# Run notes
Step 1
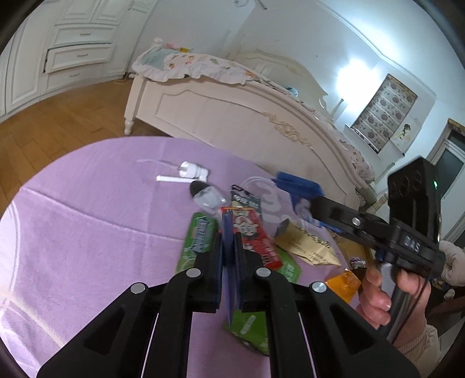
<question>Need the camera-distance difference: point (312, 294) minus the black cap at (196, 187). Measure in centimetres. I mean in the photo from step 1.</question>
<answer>about -18.3 centimetres</answer>
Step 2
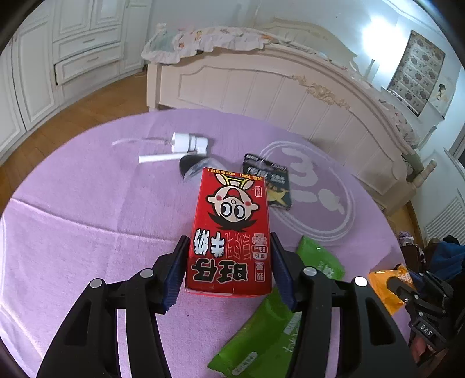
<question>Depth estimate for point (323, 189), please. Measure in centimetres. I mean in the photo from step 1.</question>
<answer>about 110.2 centimetres</answer>
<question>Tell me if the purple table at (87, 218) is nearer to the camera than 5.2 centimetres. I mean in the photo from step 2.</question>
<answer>nope</answer>
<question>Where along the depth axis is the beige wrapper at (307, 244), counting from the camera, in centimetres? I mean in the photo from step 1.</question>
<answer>about 26.0 centimetres</answer>
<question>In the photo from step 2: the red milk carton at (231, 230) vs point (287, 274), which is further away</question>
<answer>the red milk carton at (231, 230)</answer>
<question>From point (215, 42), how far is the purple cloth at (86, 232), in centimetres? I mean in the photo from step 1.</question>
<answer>about 310.7 centimetres</answer>
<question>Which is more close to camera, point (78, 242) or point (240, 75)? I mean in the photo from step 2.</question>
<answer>point (78, 242)</answer>
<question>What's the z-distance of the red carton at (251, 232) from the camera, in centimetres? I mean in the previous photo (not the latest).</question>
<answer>about 19.9 centimetres</answer>
